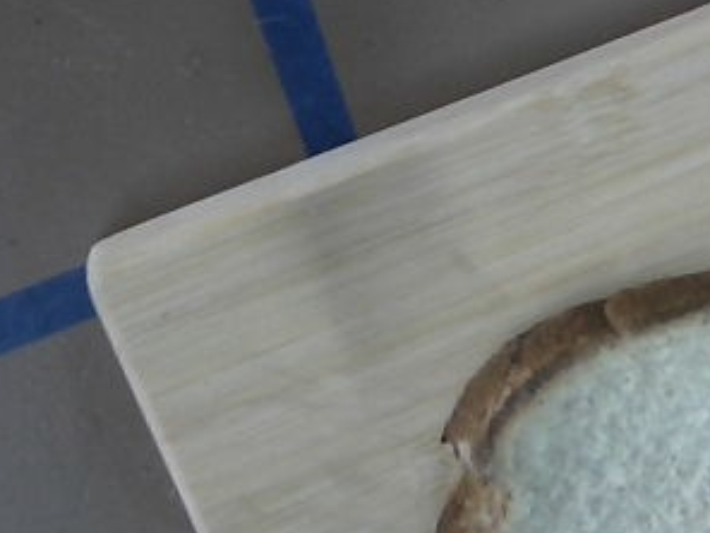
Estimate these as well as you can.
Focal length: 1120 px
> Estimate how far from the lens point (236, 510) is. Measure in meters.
about 0.206 m
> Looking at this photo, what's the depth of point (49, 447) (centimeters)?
about 21.2 cm
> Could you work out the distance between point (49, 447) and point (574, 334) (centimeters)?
about 10.0 cm
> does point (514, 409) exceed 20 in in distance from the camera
no
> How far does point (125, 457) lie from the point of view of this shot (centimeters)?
about 21.6 cm
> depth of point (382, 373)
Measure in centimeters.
about 20.3 cm
